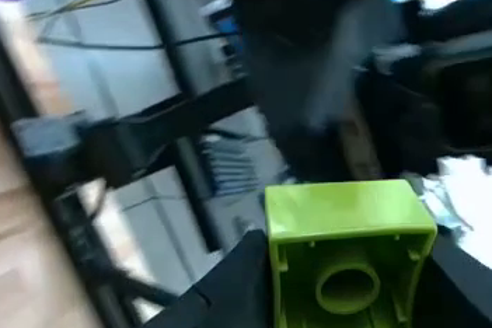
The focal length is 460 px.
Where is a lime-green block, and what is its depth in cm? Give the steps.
Location: (351, 229)
Opposite edges: (273, 271), (422, 264)
Apparent size = √((422 − 273)² + (271 − 264)²) = 149 px
Actual size ≈ 2.9 cm
Distance = focal length × actual size / apparent size = 460 × 2.9 / 149 = 9.0 cm
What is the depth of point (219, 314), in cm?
6.6
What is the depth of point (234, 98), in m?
0.59
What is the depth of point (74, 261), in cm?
61.4
